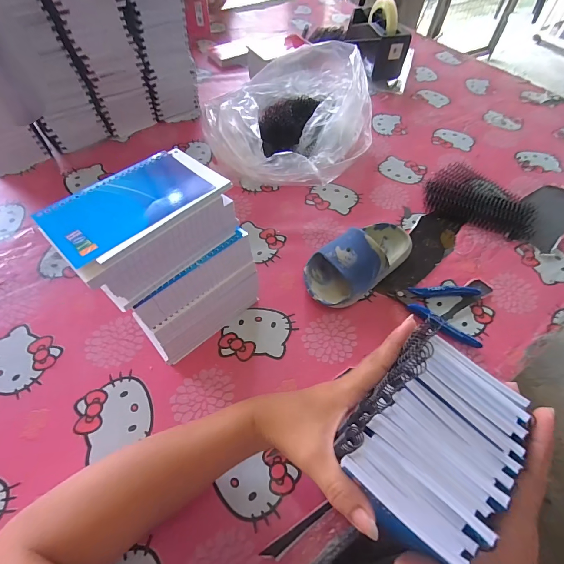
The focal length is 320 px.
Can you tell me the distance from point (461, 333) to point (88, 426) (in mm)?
430

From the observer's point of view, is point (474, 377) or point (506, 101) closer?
point (474, 377)

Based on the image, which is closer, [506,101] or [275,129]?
[275,129]

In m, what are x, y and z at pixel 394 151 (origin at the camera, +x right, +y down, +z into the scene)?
(0.218, -0.253, 0.627)

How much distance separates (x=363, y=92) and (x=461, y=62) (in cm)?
54.8

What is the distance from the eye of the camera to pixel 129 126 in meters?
0.619

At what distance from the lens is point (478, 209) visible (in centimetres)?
53.3

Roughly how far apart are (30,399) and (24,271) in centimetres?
18.7

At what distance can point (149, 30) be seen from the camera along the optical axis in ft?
1.772

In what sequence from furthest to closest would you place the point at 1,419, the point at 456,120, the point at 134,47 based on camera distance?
1. the point at 456,120
2. the point at 134,47
3. the point at 1,419

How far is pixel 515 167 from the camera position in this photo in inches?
24.02

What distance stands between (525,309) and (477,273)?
7.2cm

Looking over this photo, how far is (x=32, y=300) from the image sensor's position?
0.415 meters

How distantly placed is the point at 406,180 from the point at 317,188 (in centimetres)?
16.4

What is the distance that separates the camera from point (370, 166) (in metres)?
0.597

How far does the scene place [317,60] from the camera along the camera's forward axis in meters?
0.598

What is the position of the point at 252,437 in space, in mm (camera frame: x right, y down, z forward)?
(-24, 125, 260)

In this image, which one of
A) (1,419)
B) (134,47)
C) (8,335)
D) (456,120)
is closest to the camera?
(1,419)

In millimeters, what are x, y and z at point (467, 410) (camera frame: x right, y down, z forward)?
(129, 90, 225)

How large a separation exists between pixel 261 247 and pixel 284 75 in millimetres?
363

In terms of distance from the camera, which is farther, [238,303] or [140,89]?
[140,89]

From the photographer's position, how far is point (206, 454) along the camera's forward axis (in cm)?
26.0

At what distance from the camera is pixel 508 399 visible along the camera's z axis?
23.1 cm
